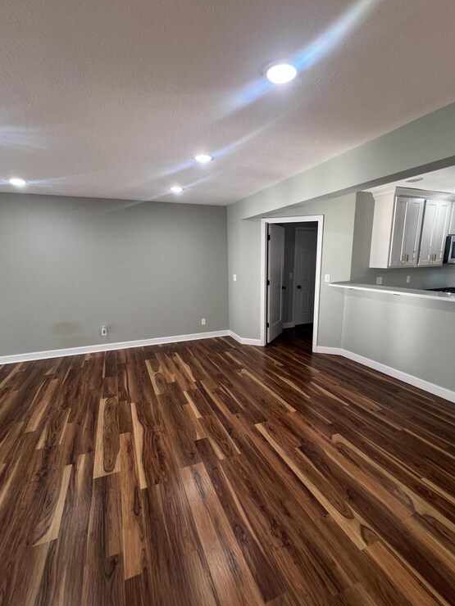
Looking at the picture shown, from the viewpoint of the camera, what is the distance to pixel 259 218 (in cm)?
444

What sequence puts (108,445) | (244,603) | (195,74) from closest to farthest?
1. (244,603)
2. (195,74)
3. (108,445)

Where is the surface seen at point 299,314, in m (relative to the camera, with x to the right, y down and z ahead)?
(1.67, 0.27, 6.18)

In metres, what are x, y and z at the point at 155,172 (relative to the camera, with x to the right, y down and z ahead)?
(-0.78, -1.41, 3.06)

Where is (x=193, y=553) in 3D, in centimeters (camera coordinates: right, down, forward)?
(-18, 137, 142)

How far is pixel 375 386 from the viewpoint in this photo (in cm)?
325

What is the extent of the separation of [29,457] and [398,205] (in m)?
5.23

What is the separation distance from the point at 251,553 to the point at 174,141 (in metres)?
2.82

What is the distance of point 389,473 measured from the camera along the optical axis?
6.28 feet

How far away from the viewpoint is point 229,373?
370cm

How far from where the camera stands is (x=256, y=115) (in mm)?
1827

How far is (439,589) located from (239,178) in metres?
3.64

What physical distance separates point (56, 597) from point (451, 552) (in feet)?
6.64

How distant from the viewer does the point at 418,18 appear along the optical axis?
3.61ft

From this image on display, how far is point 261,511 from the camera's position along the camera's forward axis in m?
1.65

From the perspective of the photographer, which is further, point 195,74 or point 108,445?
point 108,445

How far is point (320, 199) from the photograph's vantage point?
10.00 ft

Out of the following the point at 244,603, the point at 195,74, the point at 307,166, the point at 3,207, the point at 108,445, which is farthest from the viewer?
the point at 3,207

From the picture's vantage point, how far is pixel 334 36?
118cm

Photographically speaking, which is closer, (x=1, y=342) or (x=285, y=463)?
(x=285, y=463)

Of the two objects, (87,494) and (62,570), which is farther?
(87,494)

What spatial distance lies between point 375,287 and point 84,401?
374 cm

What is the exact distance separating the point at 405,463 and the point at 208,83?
2.88 meters
